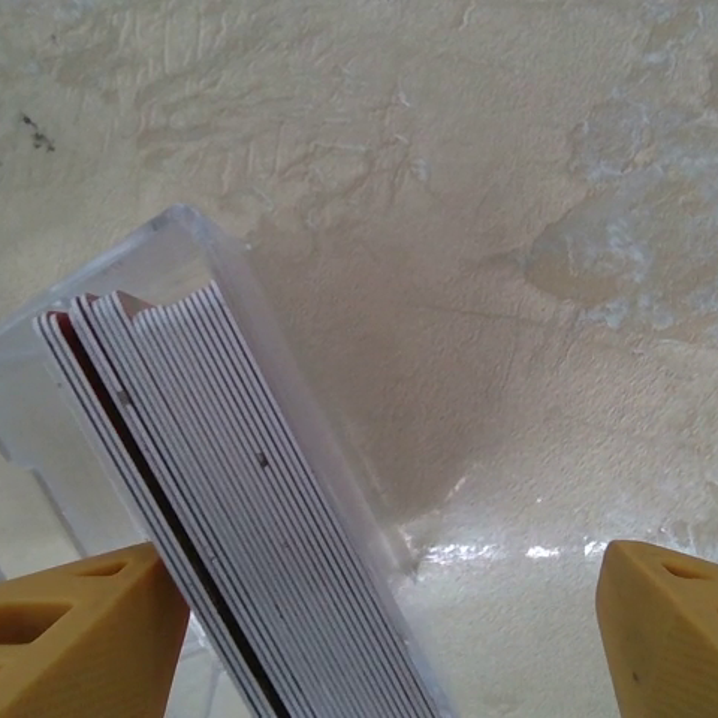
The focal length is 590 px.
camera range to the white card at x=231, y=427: 2.9 inches
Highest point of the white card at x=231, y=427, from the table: 3.2 inches
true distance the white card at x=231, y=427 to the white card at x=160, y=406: 0.4 inches
